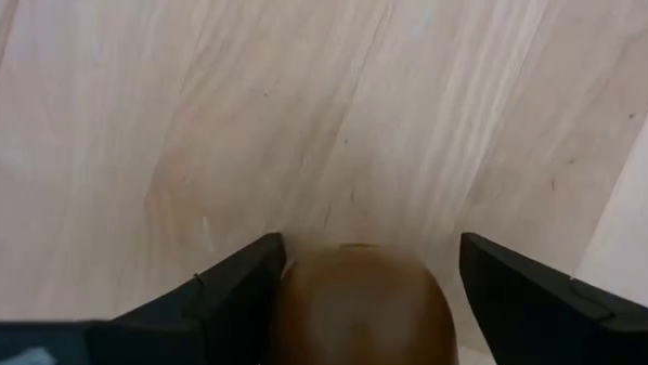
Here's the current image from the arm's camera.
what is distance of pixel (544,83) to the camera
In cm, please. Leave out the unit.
10.7
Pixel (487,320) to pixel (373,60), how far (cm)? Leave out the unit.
7.7
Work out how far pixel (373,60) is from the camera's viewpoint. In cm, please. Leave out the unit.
10.3
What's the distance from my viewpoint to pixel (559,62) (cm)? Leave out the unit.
10.6
